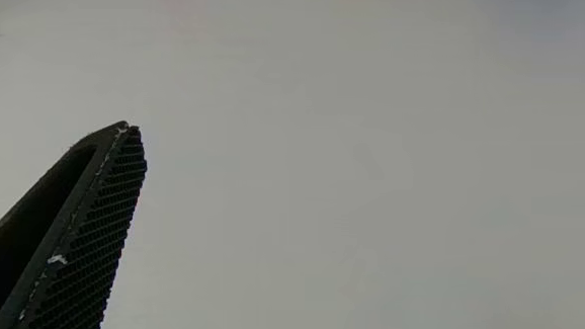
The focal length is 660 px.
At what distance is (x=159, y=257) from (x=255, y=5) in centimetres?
26.1

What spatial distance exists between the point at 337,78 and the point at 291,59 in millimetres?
40

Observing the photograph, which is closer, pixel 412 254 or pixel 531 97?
pixel 412 254

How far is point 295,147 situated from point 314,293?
10.5cm

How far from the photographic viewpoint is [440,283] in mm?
281

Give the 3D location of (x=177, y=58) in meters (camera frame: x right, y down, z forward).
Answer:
(-0.077, -0.072, 0.452)

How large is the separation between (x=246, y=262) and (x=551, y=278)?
0.134m

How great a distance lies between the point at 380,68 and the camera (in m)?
0.423

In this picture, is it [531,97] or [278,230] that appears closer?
[278,230]

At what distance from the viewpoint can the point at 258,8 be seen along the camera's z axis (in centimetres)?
50.4

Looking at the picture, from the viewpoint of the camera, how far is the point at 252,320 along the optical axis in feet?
0.899

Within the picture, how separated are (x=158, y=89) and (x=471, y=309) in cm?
24.4

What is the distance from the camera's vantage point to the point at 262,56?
1.468 ft

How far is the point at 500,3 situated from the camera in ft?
1.593

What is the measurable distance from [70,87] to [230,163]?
0.455 feet

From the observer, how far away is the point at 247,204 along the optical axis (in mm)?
330

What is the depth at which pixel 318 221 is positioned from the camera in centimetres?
31.7

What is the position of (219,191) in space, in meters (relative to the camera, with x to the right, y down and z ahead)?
(-0.037, 0.014, 0.340)

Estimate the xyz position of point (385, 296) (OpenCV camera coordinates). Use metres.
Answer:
(0.040, 0.056, 0.278)

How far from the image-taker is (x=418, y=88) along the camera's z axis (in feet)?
1.322
